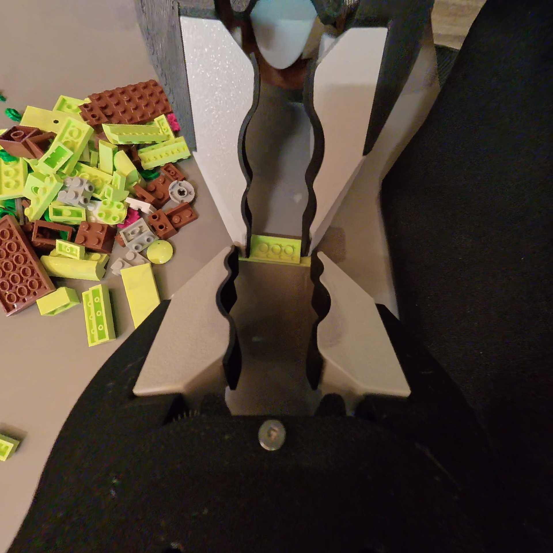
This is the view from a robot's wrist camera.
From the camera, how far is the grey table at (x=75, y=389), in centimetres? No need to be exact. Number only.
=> 13
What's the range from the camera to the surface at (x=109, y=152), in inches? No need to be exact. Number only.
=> 5
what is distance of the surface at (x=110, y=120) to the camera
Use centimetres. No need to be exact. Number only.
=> 15
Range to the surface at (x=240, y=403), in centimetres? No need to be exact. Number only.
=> 13
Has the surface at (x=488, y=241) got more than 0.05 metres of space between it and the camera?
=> yes
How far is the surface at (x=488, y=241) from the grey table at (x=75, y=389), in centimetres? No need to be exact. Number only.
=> 23
